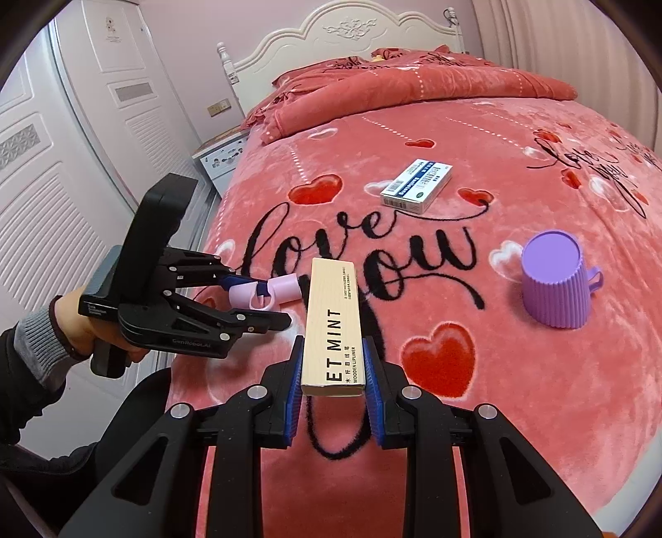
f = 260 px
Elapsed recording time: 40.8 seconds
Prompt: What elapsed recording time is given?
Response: The elapsed recording time given is 40.8 seconds.

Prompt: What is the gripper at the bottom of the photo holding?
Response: A small cream-coloured box

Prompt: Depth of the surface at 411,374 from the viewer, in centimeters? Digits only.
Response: 16.4

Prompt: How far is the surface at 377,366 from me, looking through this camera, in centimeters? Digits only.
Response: 9.8

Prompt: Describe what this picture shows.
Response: A gripper reaches over a bed with a pink heart-patterned cover, where small boxes and a purple mug lie, while a hand at the left holds another black gripper.

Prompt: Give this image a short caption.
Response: Two grippers over a heart-patterned bed

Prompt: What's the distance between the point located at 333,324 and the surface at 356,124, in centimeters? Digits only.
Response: 64.1

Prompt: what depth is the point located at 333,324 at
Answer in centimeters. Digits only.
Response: 12.1

